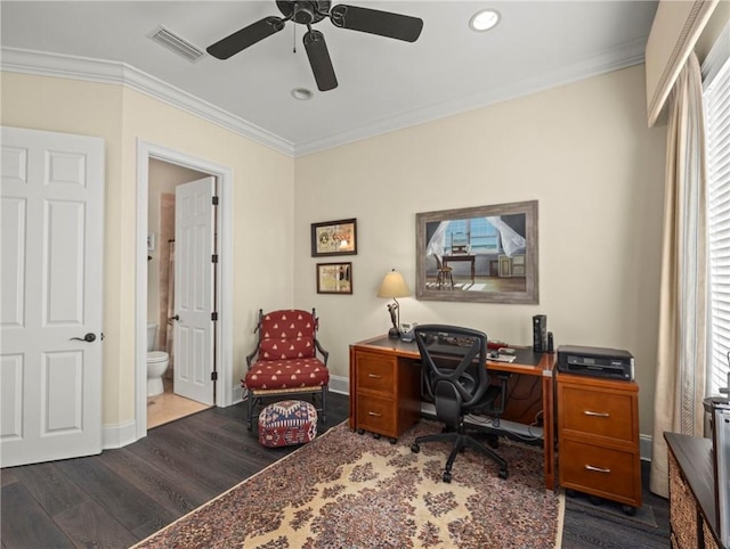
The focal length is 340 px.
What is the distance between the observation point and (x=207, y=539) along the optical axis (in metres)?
1.68

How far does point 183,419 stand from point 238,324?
3.30 feet

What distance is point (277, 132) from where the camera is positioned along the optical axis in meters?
3.83

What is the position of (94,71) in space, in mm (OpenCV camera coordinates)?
(-2074, -1559, 2568)

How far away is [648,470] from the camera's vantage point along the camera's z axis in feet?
7.39

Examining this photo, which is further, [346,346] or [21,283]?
[346,346]

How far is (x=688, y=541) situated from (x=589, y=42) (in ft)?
9.26

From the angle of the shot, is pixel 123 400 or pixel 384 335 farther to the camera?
pixel 384 335

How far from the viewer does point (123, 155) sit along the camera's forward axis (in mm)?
2678

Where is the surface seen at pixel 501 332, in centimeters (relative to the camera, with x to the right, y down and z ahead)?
(117, 49, 288)

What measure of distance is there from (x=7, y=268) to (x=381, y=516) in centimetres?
293

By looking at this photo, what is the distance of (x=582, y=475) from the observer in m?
1.97

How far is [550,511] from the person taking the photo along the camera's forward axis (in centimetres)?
188

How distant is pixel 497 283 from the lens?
287 cm

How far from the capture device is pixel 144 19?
2.15 m

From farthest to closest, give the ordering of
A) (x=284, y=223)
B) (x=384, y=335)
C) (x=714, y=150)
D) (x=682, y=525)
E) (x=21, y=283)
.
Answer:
(x=284, y=223) > (x=384, y=335) > (x=21, y=283) > (x=714, y=150) > (x=682, y=525)

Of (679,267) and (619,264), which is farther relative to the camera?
(619,264)

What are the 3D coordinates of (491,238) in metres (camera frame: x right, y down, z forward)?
(1.09, -0.31, 2.90)

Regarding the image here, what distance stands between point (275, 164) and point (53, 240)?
2269mm

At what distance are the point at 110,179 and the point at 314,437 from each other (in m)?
2.62

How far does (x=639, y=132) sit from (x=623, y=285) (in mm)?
1087

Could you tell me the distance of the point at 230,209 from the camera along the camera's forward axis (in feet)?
11.5

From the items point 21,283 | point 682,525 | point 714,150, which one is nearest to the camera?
point 682,525
